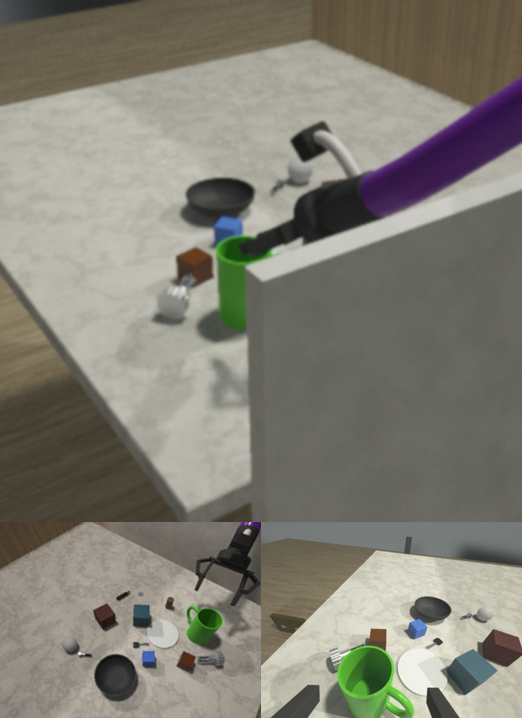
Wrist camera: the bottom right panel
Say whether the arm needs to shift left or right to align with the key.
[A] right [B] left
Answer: [A]
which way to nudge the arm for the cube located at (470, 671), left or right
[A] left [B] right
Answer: [B]
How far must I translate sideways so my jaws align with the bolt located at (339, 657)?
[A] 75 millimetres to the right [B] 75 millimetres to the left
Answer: [B]
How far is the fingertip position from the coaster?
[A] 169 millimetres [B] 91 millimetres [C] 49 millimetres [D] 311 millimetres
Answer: [A]
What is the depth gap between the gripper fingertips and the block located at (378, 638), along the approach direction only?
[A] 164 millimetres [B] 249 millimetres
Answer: [A]
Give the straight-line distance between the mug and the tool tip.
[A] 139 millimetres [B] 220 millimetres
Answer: [A]
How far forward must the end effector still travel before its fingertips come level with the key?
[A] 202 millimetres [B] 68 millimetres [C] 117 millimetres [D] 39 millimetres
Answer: [A]
